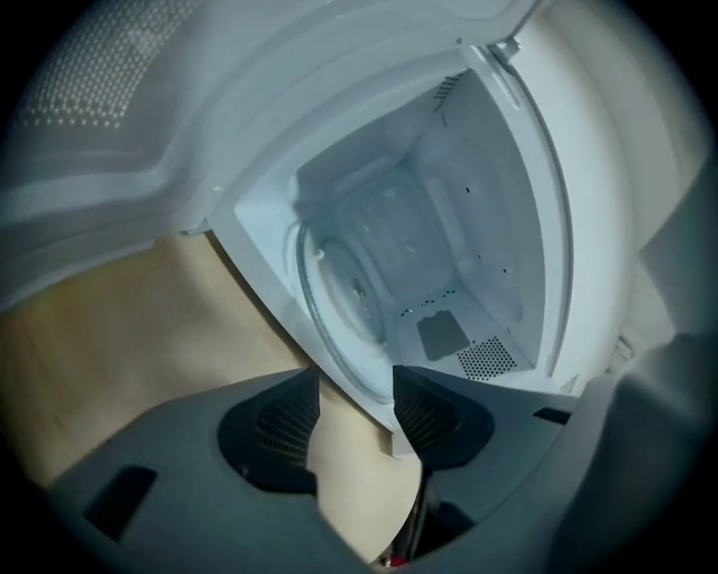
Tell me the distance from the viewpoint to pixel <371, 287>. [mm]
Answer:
347 millimeters
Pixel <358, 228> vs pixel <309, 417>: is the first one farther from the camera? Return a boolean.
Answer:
true
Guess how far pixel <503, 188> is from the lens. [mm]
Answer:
128 millimeters
